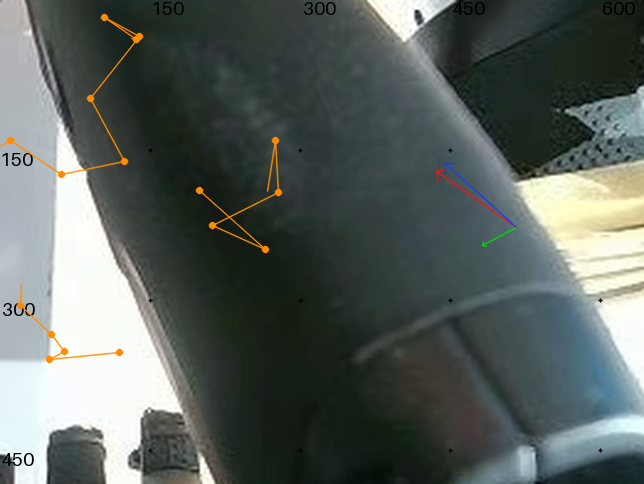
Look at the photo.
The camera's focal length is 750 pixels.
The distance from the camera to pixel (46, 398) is 9 inches.
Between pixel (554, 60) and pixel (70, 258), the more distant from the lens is pixel (70, 258).
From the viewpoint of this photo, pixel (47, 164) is 10 inches away.
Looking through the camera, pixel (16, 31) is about 10 inches away.
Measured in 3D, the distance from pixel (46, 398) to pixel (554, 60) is 7 inches.
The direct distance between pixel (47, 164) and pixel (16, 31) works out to 2 inches.
